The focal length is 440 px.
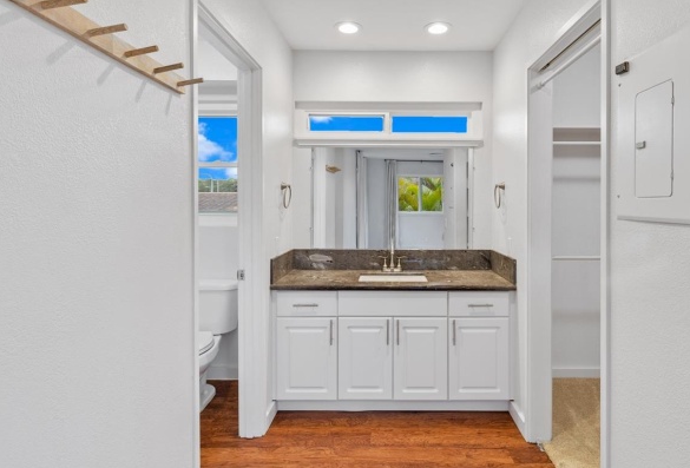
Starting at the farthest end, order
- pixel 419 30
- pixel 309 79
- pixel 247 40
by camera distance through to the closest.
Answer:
pixel 309 79 → pixel 419 30 → pixel 247 40

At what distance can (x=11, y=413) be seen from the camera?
3.02 feet

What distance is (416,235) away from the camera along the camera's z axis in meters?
3.38

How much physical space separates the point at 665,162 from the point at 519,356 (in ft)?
5.93

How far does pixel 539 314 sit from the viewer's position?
2.40 m

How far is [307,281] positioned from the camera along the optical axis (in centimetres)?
293

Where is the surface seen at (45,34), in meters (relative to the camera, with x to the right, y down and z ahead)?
(-0.61, -0.41, 0.96)

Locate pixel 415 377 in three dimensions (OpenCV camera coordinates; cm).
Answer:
(47, 92, 284)

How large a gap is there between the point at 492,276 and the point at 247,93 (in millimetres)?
1991

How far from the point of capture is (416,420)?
2791 mm

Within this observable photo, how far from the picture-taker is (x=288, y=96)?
3168 mm

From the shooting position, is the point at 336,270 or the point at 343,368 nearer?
the point at 343,368

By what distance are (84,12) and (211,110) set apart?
2.44 m

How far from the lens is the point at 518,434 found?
2.55m

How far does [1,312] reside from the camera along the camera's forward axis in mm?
890

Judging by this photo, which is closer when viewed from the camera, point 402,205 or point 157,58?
point 157,58

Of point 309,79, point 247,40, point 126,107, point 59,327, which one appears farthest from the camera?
point 309,79

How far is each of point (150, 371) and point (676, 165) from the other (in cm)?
159

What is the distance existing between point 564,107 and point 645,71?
2.20 meters

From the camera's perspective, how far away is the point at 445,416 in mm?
2825

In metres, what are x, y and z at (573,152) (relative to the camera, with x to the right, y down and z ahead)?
(1.78, -0.63, 3.25)

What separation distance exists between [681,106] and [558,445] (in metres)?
2.03
